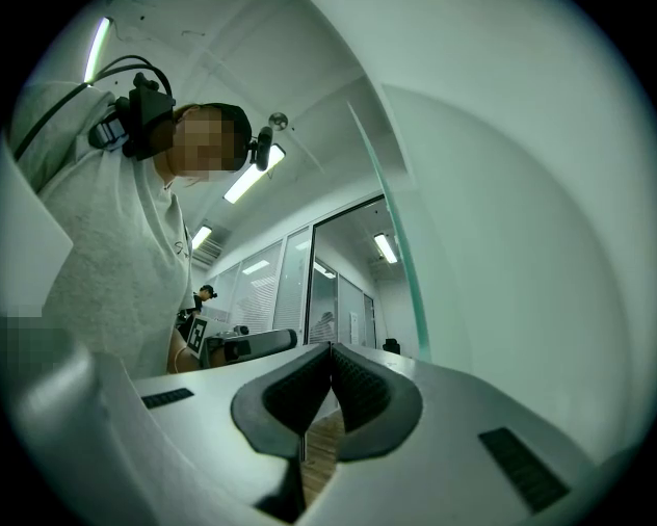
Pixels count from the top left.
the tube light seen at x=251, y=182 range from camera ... 1.74 m
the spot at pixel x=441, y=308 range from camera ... 0.74 m
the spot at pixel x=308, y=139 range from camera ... 2.03 m
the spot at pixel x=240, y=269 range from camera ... 2.53 m
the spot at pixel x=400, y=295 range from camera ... 4.19 m
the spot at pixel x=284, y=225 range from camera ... 2.16 m
